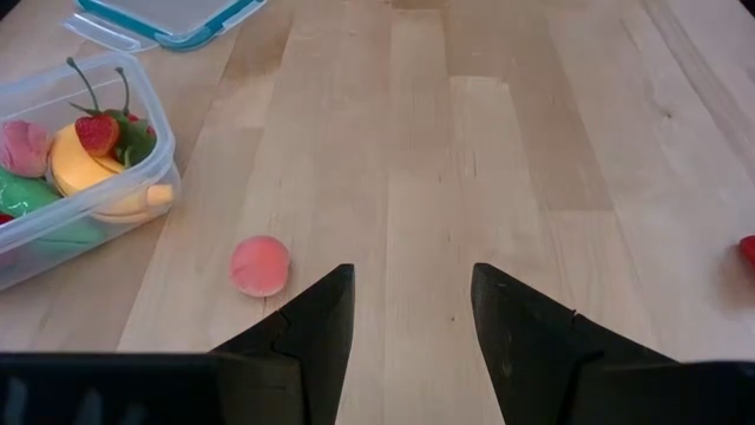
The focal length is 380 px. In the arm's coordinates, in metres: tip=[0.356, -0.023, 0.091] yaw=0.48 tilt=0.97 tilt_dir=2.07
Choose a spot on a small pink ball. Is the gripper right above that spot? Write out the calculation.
Small pink ball: at (261, 260)
Where the gripper would land: (407, 370)
Offset right in the image ~ -0.075 m
Offset up in the image ~ 0.049 m
Image right, in the arm's axes = (cos(yaw), sin(yaw)) = (cos(0.48), sin(0.48)) = (0.887, 0.462)
Image up, in the arm's axes = (-sin(yaw), cos(yaw)) = (-0.462, 0.887)
Move = offset right * image right + offset up * image up = -0.075 * (0.887, 0.462) + 0.049 * (-0.462, 0.887) = (-0.089, 0.009) m
Target = tip + move = (0.356, -0.023) + (-0.089, 0.009) = (0.267, -0.014) m
Length of the move = sqrt((-0.089)**2 + 0.009**2) = 0.089 m
Lined up (within 0.02 m)? 0.089 >= 0.02, so no
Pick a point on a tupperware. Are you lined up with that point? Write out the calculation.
Tupperware: at (77, 223)
Where the gripper would land: (407, 370)
Offset right in the image ~ -0.177 m
Offset up in the image ~ 0.067 m
Image right, in the arm's axes = (cos(yaw), sin(yaw)) = (cos(0.48), sin(0.48)) = (0.887, 0.462)
Image up, in the arm's axes = (-sin(yaw), cos(yaw)) = (-0.462, 0.887)
Move = offset right * image right + offset up * image up = -0.177 * (0.887, 0.462) + 0.067 * (-0.462, 0.887) = (-0.188, -0.022) m
Target = tip + move = (0.356, -0.023) + (-0.188, -0.022) = (0.168, -0.045) m
Length of the move = sqrt((-0.188)**2 + (-0.022)**2) = 0.189 m
Lined up (within 0.02 m)? 0.189 >= 0.02, so no
